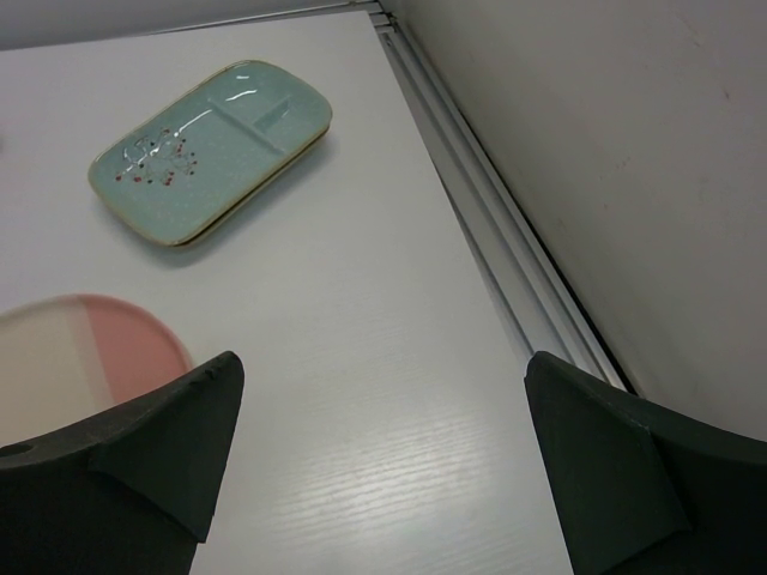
- the mint-green divided plate near (211, 150) len: 22.0 cm
- nearer of the mint-green divided plate near (211, 150) and the cream-and-pink round plate near (108, 346): the cream-and-pink round plate
